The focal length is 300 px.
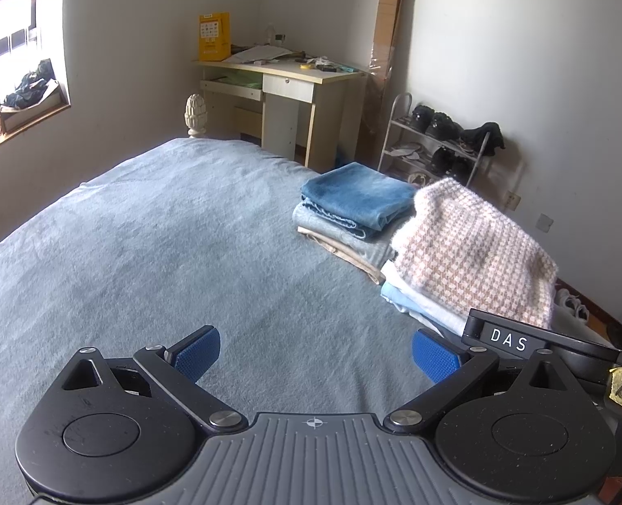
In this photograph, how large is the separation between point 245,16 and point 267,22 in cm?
14.3

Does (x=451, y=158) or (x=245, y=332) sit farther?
(x=451, y=158)

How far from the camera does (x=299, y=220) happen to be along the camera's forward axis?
0.621 metres

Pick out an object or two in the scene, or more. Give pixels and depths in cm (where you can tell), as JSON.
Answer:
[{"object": "bed", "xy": [160, 243], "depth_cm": 55.7}, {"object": "window", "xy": [17, 52]}]

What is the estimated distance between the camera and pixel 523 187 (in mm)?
1203

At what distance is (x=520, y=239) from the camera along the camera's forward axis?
17.10 inches

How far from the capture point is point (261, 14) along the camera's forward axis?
137.1cm

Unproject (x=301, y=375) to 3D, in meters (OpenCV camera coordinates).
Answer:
(-0.014, 0.180, 0.417)

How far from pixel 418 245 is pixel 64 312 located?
0.615 meters

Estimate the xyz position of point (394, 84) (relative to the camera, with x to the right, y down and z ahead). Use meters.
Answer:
(0.412, -0.843, 1.302)

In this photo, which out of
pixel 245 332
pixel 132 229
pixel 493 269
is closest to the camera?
pixel 493 269

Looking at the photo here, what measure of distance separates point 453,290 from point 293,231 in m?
0.353

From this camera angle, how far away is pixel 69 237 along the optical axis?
1.754 feet

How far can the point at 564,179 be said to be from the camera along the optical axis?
104.2cm

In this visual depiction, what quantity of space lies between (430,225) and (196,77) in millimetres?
1576

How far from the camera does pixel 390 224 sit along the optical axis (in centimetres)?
53.1

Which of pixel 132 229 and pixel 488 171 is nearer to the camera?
pixel 132 229

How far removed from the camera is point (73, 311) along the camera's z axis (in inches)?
16.14
